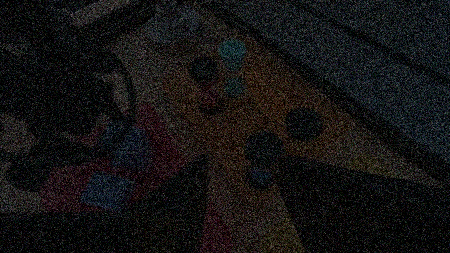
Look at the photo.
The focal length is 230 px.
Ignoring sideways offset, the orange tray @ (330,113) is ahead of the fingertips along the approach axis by 0.285 m.
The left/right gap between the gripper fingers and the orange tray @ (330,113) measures 0.175 m right.
